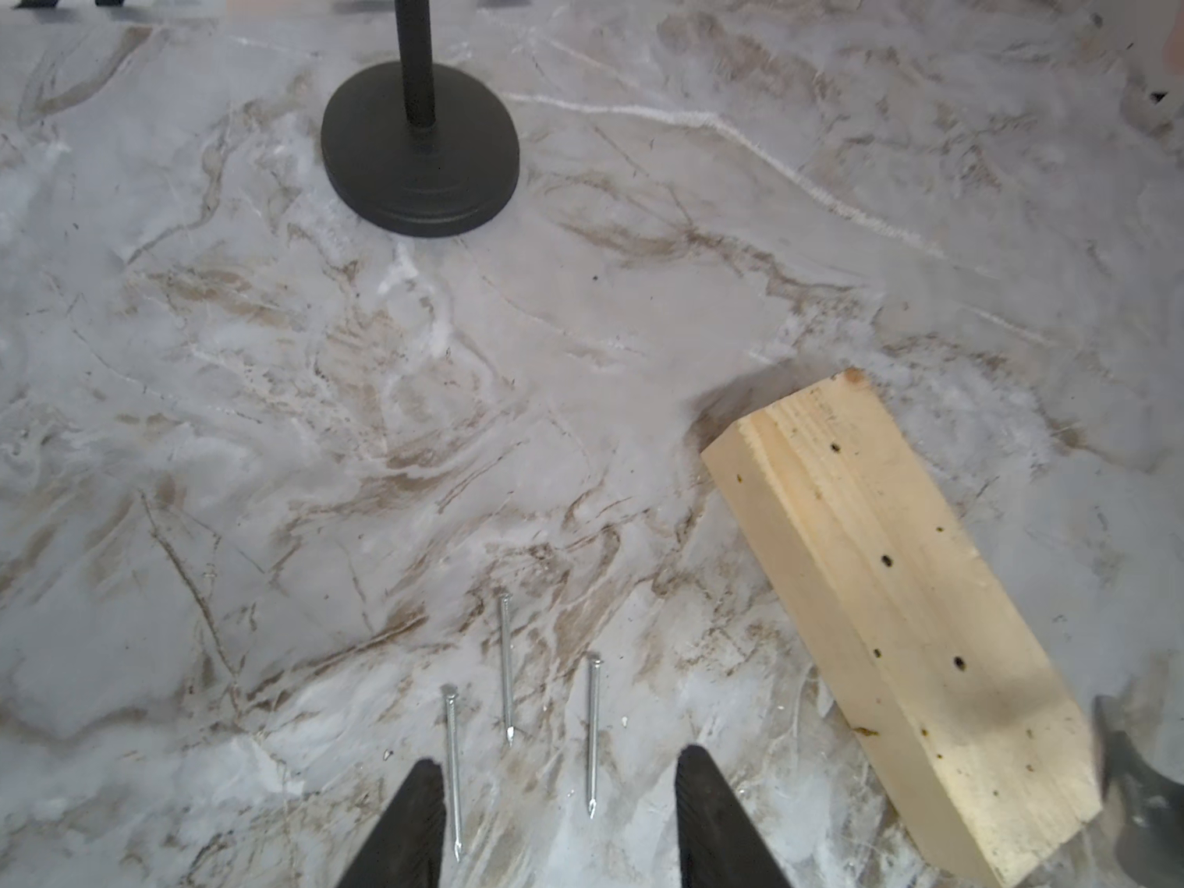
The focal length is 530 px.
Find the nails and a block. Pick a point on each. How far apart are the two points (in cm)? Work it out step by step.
Nails: at (506, 663), depth: about 23.1 cm
Block: at (895, 615), depth: about 22.4 cm
Offset in the image plane: about 16.8 cm
Depth offset = 23.1 - 22.4 = 0.7 cm
Distance = sqrt(offset in the image plane^2 + depth offset^2) = sqrt(16.8^2 + 0.7^2) = 16.8 cm
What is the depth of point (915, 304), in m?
0.331
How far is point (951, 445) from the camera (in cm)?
30.2
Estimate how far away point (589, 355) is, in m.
0.287
